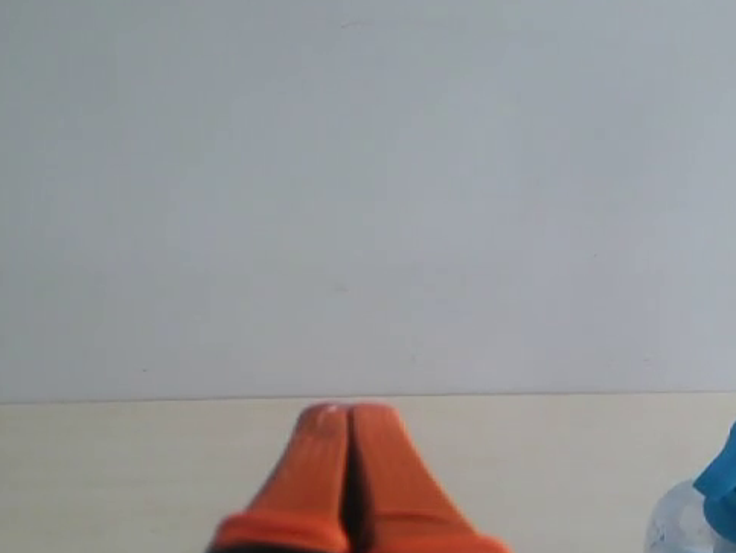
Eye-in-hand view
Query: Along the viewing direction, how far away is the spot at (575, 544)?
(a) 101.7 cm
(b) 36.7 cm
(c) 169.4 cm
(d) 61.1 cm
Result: d
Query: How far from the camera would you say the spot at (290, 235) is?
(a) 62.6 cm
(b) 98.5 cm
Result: a
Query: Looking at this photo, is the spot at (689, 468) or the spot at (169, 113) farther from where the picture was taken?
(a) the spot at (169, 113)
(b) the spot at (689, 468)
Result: b
